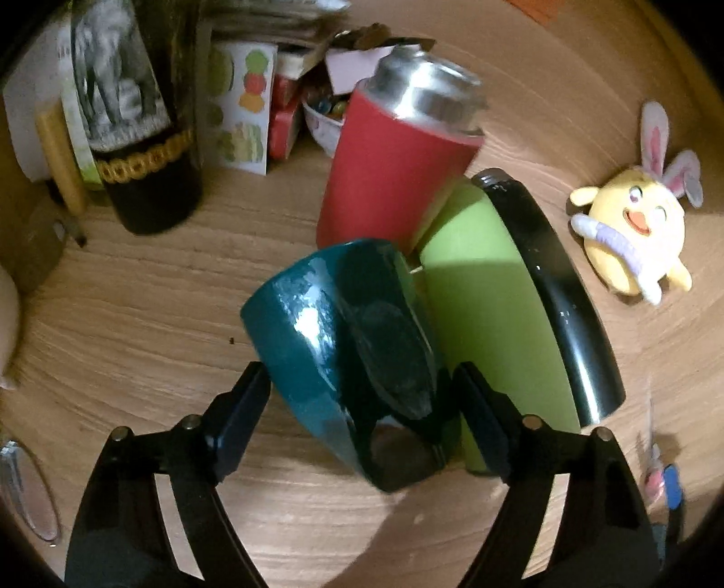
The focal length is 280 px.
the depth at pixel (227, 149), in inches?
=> Approximately 7 in.
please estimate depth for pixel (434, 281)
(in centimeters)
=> Approximately 16 cm.
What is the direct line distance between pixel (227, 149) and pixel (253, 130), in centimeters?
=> Approximately 3 cm.
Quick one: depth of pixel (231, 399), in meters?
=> Approximately 0.08 m.
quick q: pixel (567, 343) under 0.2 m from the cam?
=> Yes.
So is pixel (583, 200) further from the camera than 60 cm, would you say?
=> No.
